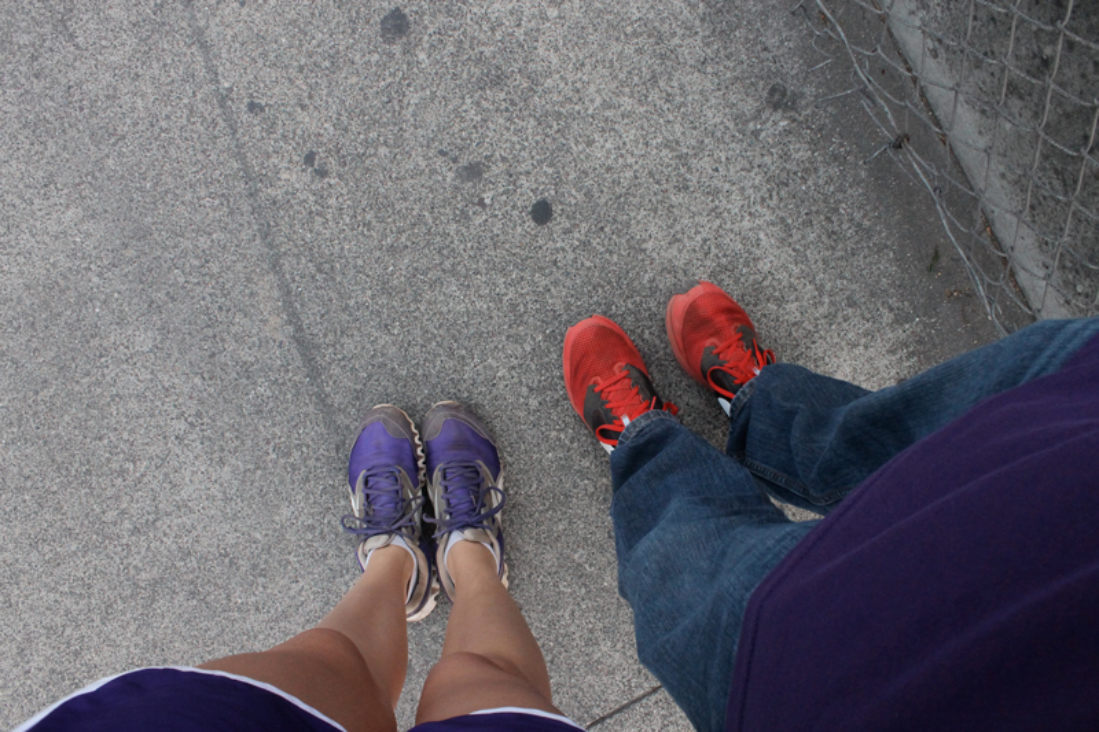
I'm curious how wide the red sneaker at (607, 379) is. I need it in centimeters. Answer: 10.1 cm
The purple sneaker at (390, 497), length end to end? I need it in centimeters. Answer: 27.3 cm
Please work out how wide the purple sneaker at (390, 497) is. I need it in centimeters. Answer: 10.3 cm
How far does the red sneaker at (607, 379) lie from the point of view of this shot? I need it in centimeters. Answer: 90.6 cm
